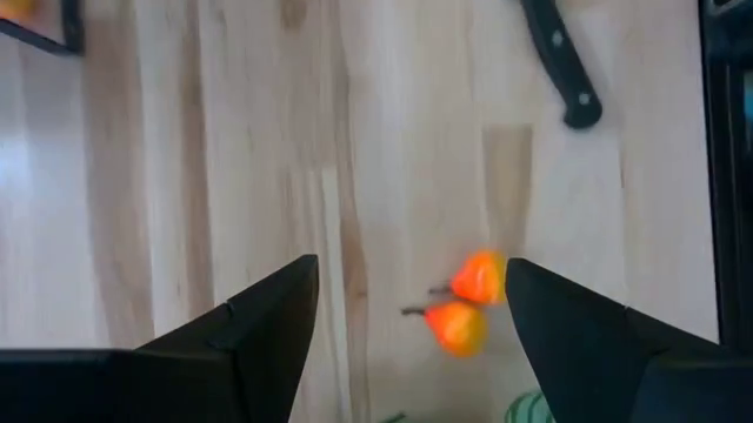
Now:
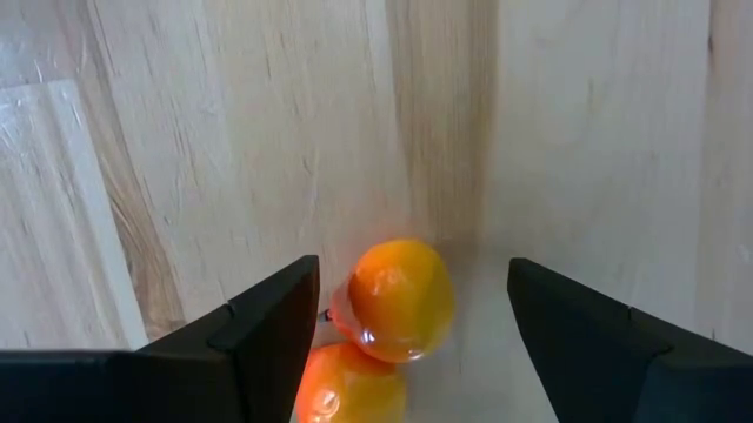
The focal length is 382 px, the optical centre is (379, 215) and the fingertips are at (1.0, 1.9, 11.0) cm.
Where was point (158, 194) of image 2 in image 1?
[366, 225]
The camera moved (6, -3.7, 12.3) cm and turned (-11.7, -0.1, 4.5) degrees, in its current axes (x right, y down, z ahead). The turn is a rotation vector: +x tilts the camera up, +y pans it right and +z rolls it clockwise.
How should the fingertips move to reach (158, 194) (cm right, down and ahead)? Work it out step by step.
Same point in image 1: (366, 225)
Lens distortion: small
Corrected for the turn = (366, 225) rotated by (11.7, 0.1, -4.5) degrees = (364, 147)
Parallax in x = 364 - 158 = 206 px
Pixels from centre = 364 - 379 = -15 px
Depth = (focal length · move right - pixels from centre · move ahead) / parallax = (382 · 6 - (-15) · 12.3) / 206 = (2292 - (-184.5)) / 206 = 2476.5 / 206 = 12.0 cm
Right of the camera = (x - centre x) · depth / focal length = (158 - 379) · 12.0 / 382 = -6.9 cm
Down from the camera = (y - centre y) · depth / focal length = (194 - 215) · 12.0 / 382 = -0.7 cm
From the fingertips = (right, down, depth) - fingertips = (-6.9, -0.7, 12.0) - (1.0, 1.9, 11.0) = (-7.9, -2.6, 1.0) cm
Between the fingers? no
